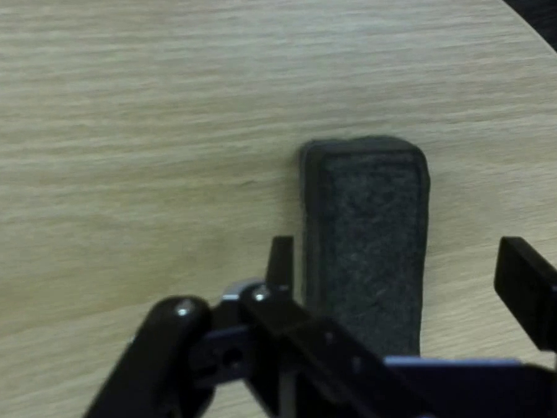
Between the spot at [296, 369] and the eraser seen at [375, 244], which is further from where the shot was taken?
The eraser seen at [375, 244].

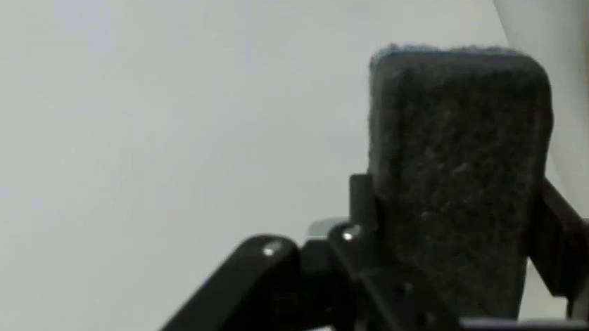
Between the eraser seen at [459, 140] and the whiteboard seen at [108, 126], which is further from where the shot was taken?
The whiteboard.

